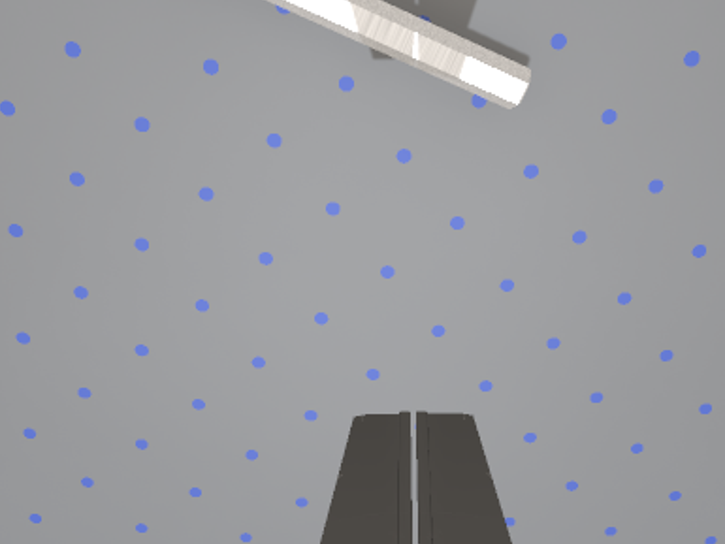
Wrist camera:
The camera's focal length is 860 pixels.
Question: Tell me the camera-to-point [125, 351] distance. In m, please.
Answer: 0.223 metres

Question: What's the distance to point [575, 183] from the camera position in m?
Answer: 0.201 metres

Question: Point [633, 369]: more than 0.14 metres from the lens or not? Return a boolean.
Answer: true

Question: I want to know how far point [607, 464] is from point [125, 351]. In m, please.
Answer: 0.134 metres

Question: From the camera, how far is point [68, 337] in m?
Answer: 0.222 metres

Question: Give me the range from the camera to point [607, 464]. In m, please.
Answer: 0.236 metres

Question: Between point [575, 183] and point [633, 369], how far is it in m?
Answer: 0.055 metres

